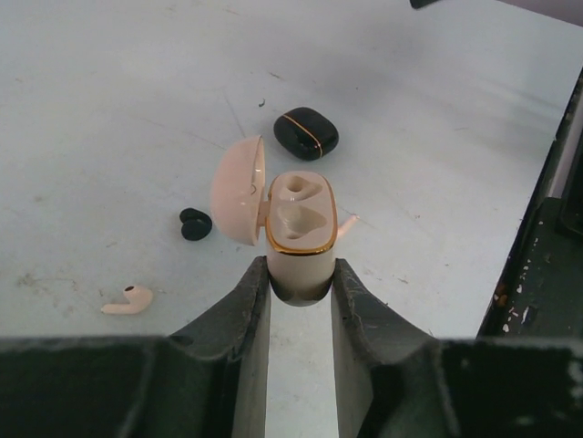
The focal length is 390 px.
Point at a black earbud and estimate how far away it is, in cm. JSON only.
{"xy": [197, 223], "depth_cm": 28.1}
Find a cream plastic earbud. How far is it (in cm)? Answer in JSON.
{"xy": [138, 294], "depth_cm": 24.8}
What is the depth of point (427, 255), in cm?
28.6
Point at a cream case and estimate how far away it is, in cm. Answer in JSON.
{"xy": [296, 216], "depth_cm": 13.0}
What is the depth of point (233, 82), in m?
0.394
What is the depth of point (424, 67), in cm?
42.7
